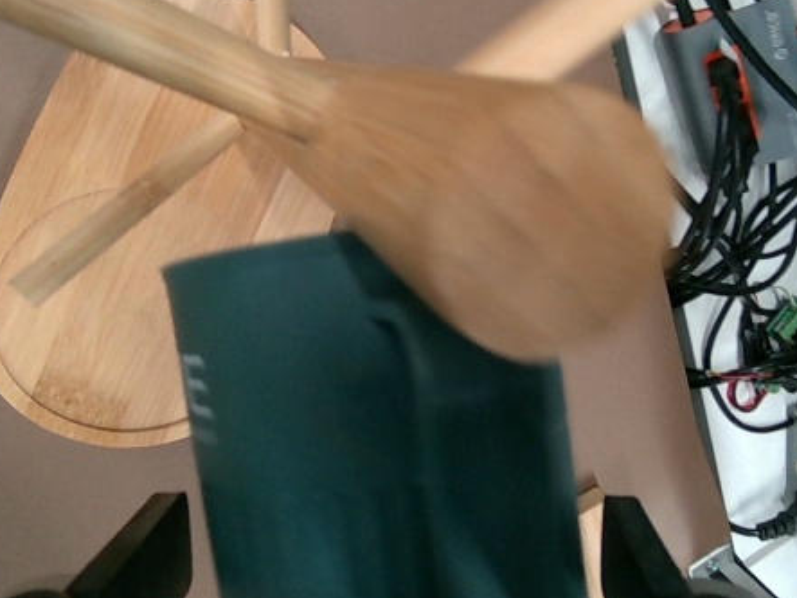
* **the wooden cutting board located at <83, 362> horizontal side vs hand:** left
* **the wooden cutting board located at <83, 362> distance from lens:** 32.0 cm
